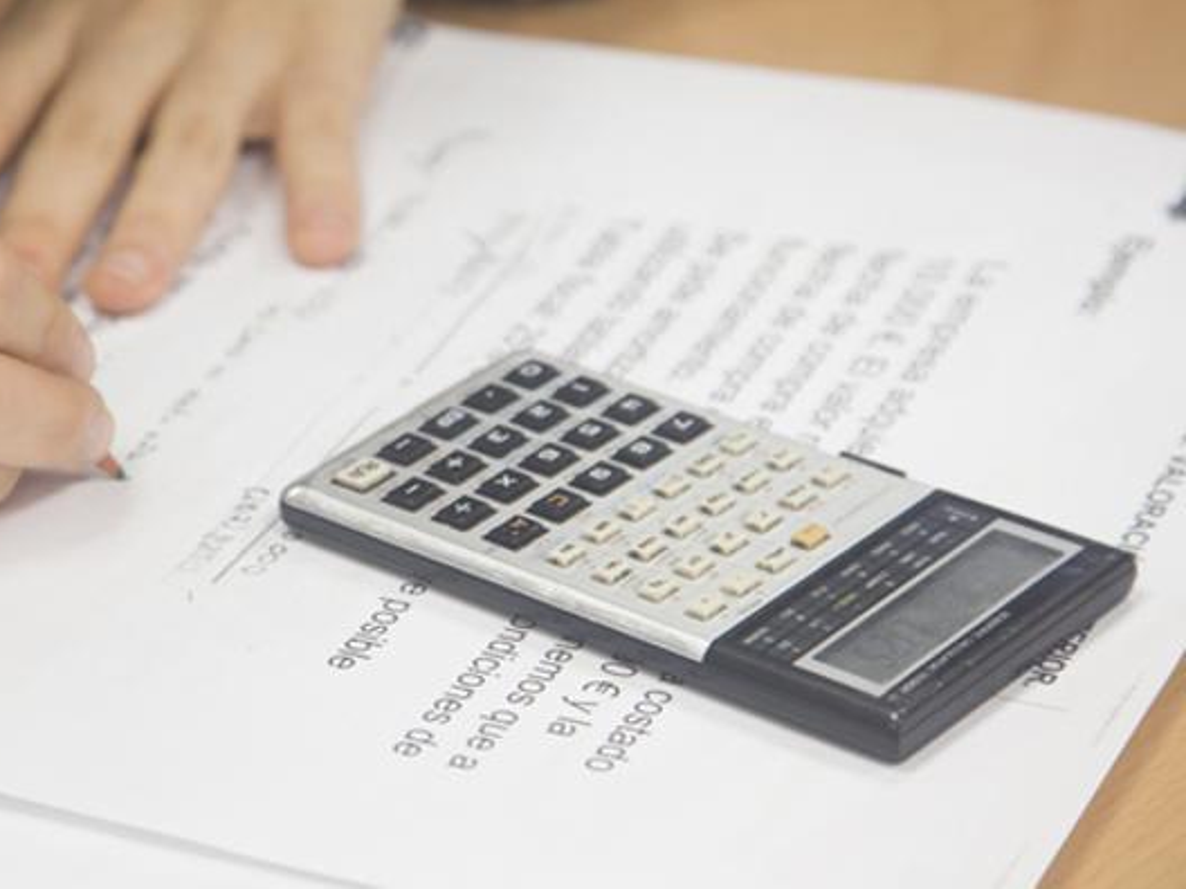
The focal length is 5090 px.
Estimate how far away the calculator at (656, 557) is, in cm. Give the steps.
Edge pixels: (282, 498), (1132, 583)
Real size: about 17.1 cm
Size in the image = sqrt((1132 - 282)^2 + (583 - 498)^2) = 854 px
Distance from the camera = focal length * real size / size in the image = 5090 * 17.1 / 854 = 101.9 cm
